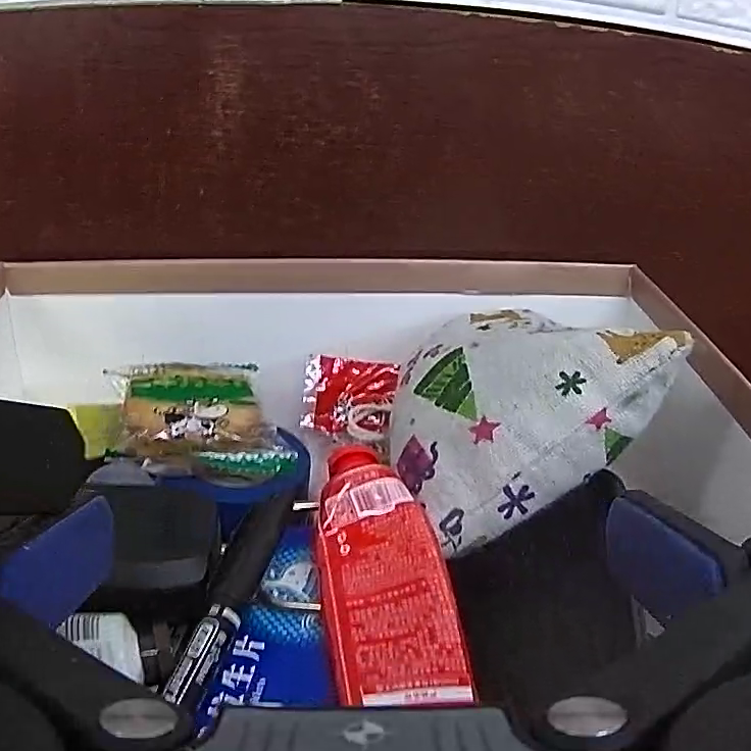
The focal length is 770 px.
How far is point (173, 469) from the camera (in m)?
0.243
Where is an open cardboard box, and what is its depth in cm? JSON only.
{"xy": [323, 272], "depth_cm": 34.0}
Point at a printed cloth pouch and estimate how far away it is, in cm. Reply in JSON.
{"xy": [528, 407], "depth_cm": 22.5}
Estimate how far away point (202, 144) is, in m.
0.328
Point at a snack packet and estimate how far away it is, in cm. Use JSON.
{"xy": [191, 418], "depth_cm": 25.6}
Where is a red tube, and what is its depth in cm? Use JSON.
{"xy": [395, 582], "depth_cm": 20.0}
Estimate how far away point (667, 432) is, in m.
0.291
